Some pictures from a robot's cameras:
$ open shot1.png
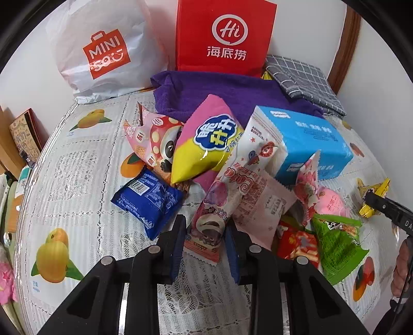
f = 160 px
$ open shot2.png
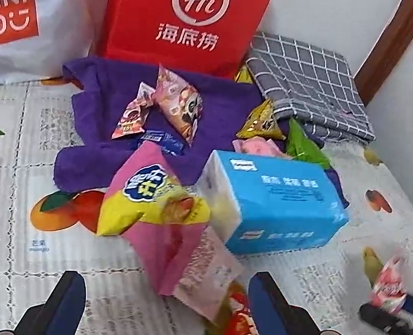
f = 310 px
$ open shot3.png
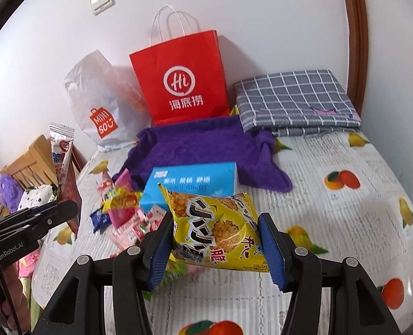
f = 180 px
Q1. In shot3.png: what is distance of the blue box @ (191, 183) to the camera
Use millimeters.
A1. 276 mm

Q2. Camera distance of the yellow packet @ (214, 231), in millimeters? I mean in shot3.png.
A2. 96 mm

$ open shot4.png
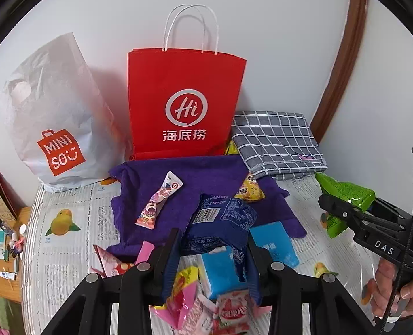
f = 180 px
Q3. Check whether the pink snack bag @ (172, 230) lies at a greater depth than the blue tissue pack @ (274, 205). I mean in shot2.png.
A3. No

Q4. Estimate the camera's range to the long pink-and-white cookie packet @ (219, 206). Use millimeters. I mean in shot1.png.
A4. 107 mm

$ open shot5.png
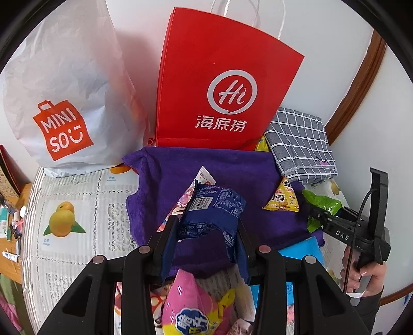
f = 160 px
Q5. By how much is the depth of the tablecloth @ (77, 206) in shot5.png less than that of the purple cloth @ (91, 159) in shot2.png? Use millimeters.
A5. 74 mm

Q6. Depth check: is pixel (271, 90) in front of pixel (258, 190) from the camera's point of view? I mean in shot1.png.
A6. No

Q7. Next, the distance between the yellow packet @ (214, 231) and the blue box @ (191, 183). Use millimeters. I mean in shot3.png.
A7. 182 mm

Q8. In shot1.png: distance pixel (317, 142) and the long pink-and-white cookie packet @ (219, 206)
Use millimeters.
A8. 142 mm

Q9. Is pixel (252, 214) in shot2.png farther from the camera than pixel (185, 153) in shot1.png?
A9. Yes

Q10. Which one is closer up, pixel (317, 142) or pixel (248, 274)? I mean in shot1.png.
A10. Pixel (248, 274)

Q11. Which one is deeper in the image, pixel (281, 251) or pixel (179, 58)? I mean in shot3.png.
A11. Pixel (179, 58)

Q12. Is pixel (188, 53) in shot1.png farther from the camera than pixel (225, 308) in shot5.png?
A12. Yes

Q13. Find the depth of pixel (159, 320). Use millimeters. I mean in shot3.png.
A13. 175 mm

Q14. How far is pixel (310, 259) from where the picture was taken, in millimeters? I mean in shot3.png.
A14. 62 mm

